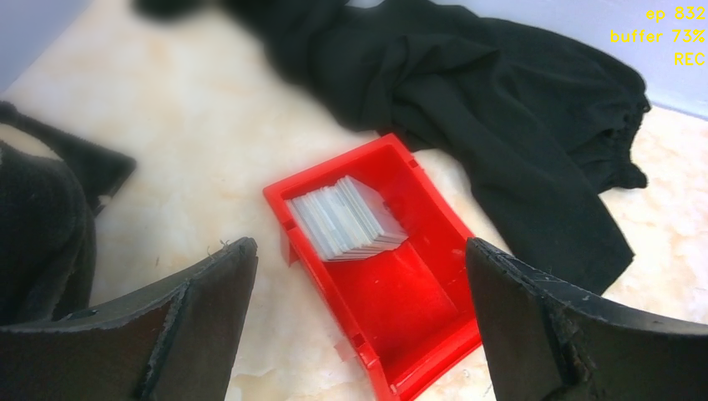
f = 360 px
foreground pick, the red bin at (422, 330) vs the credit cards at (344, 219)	The credit cards.
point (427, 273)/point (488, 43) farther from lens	Point (488, 43).
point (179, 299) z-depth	0.086 m.
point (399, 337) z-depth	0.302 m.
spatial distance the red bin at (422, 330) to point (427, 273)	0.051 m.
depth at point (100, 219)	0.310 m.
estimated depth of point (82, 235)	0.206 m.
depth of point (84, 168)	0.317 m.
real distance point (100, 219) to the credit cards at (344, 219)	0.219 m.
